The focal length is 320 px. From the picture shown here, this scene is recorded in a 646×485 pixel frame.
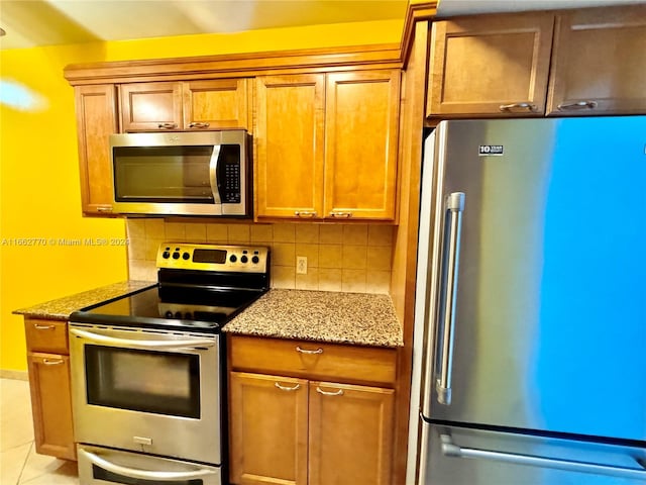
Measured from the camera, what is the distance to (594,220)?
3.28 feet

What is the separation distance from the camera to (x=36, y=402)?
1716 mm

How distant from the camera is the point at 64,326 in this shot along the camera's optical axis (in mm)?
1625

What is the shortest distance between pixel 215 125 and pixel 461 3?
1279 mm

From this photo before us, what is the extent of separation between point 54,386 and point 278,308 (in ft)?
4.12

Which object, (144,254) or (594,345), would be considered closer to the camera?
(594,345)

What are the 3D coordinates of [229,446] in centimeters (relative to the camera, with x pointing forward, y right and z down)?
(154, -46, 100)

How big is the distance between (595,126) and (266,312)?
1.52m

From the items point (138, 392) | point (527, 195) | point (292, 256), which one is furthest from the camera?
point (292, 256)

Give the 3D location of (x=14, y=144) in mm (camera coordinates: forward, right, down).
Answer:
(2332, -2279, -720)

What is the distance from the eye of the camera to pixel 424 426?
1176 mm

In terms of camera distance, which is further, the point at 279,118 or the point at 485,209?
the point at 279,118

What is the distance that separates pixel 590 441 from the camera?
109 centimetres

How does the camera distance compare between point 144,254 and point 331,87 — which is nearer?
point 331,87

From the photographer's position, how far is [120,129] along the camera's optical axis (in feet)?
6.08

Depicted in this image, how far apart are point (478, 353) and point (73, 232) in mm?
2775

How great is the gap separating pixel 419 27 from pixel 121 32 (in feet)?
6.42

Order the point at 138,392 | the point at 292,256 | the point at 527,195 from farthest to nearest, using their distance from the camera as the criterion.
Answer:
the point at 292,256 → the point at 138,392 → the point at 527,195

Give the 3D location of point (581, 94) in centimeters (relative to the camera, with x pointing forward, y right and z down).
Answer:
(115, 94, -54)

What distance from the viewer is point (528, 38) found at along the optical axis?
115 cm

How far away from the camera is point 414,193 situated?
1297 mm

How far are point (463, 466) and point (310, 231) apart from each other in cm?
141

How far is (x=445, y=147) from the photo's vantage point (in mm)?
1048
